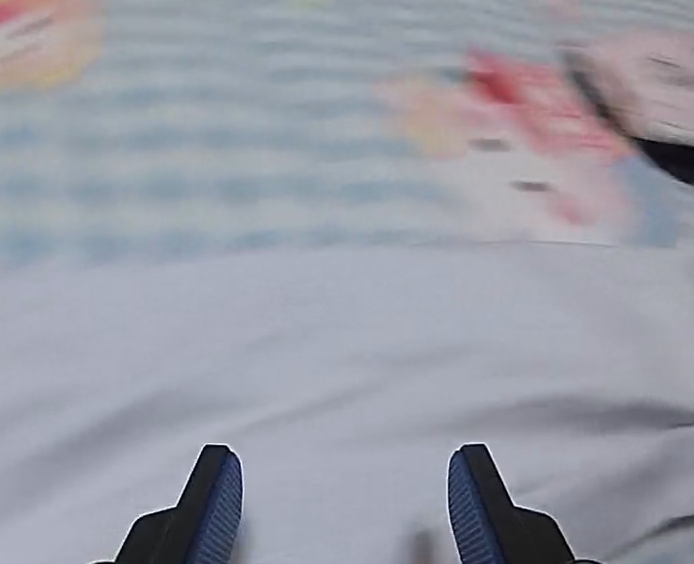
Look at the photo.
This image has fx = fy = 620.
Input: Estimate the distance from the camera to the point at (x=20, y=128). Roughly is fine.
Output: 9 inches
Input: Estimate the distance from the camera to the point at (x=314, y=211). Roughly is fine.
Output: 10 inches
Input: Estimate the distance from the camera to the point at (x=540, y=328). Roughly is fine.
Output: 9 inches
